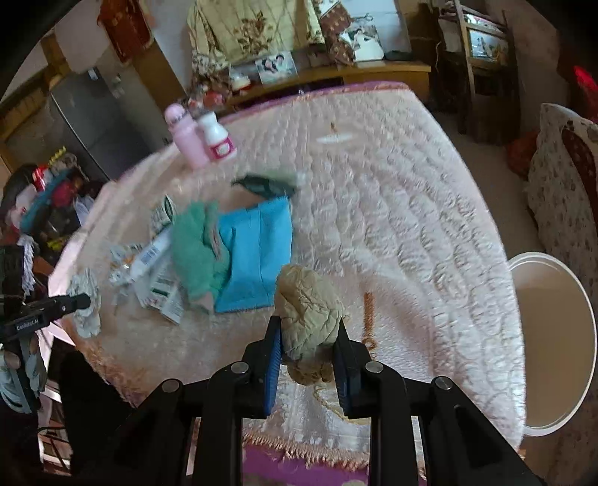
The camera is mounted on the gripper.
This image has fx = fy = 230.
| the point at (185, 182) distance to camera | 44cm. |
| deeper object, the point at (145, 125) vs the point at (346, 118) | The point at (145, 125). |
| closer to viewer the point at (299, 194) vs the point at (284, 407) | The point at (284, 407). |
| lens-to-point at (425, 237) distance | 20cm. |
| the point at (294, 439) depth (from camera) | 14cm. |
